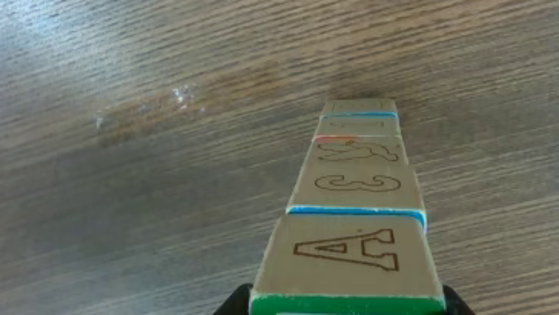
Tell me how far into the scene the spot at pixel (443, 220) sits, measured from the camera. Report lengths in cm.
around 22.7 cm
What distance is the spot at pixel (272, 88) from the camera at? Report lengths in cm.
around 22.3 cm
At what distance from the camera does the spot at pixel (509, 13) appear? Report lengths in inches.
around 7.7 in
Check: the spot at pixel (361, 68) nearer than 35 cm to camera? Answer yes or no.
yes
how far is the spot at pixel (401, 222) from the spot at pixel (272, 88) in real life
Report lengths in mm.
around 134 mm
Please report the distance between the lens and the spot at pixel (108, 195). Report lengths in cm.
around 25.4 cm
